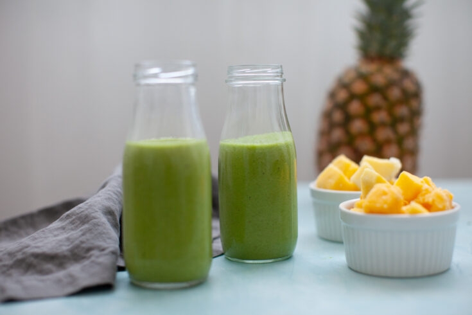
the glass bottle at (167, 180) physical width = 6.3 centimetres
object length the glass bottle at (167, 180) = 16.3 centimetres
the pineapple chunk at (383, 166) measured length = 3.6 centimetres
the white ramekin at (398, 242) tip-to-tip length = 8.3 centimetres
